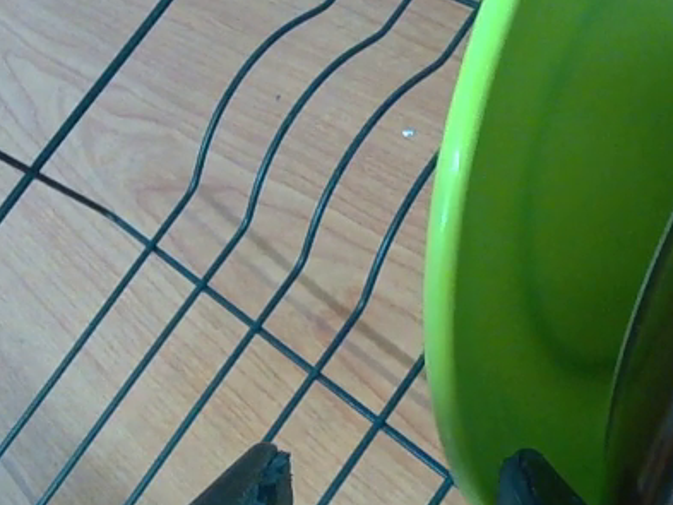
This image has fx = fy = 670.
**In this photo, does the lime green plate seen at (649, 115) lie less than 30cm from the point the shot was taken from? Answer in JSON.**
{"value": true}

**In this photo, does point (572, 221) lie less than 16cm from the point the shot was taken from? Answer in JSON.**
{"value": true}

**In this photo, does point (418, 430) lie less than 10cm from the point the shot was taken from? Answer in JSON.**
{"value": false}

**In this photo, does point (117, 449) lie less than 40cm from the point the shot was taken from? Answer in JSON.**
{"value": true}

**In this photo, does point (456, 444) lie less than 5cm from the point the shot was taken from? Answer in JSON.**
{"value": false}

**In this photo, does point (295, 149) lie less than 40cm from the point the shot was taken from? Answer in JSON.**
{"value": true}

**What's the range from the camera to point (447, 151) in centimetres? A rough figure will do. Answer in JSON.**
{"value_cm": 8}

